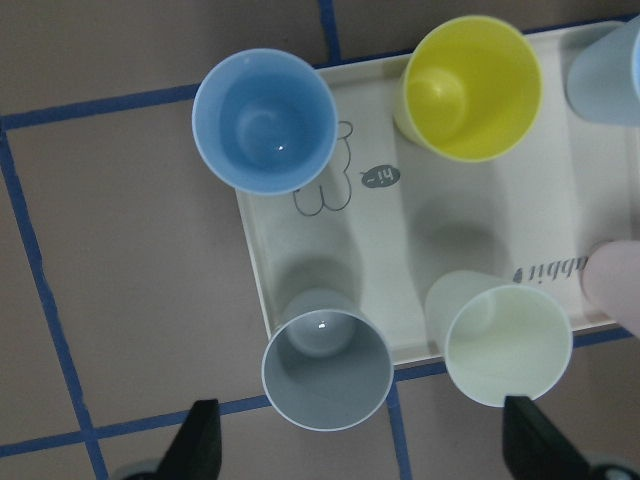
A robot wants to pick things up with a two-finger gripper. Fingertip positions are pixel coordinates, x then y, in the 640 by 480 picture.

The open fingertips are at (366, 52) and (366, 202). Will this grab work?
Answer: No

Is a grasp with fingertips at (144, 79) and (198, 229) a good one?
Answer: No

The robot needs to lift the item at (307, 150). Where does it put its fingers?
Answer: [[262, 45], [308, 196]]

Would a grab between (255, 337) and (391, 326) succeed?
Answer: Yes

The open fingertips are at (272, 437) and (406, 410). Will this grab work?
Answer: No

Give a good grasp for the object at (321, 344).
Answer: [[261, 334], [383, 318]]

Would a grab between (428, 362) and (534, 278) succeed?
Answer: Yes

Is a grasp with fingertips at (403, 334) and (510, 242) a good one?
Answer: No

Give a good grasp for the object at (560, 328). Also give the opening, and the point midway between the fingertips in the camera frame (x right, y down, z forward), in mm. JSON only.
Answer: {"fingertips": [[434, 371], [531, 272]], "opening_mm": 90, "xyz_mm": [104, 53, 304]}

